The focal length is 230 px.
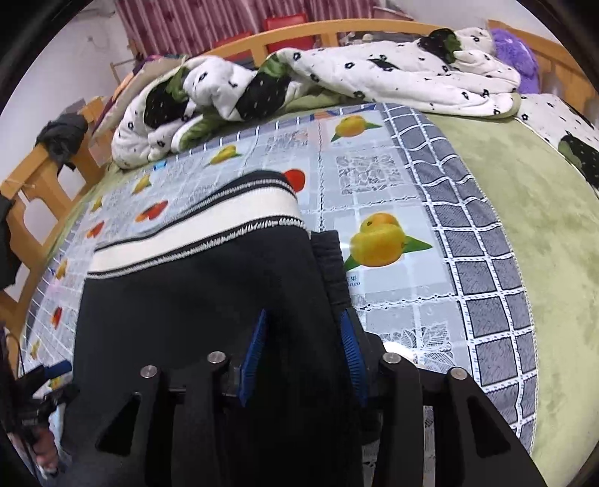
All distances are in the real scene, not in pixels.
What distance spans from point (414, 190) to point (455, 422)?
246 mm

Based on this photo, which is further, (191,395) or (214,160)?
(214,160)

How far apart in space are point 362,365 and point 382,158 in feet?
0.93

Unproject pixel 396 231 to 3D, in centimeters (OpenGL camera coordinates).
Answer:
(9.0, 2.3, -21.1)

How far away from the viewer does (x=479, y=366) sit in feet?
0.38

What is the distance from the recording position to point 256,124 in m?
0.47

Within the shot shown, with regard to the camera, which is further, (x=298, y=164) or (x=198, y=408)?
(x=298, y=164)

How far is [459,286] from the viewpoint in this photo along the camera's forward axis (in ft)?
0.52

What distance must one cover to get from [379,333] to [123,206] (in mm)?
579

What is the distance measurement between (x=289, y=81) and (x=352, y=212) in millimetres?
461

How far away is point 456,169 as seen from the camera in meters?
0.23

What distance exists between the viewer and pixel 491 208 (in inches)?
7.45

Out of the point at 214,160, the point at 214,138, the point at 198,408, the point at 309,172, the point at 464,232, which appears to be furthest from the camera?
the point at 214,138

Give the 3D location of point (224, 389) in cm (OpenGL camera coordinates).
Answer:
(-2.6, -4.4, -6.3)

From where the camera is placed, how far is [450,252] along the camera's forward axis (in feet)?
0.59

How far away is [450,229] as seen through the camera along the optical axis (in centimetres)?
19.6

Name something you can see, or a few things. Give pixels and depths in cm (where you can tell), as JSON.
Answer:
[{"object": "heaped quilt", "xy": [300, 75], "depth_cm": 44.2}, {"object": "white striped waistband", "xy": [202, 229]}, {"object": "bed", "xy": [524, 210]}]

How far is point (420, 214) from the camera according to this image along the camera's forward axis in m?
0.22
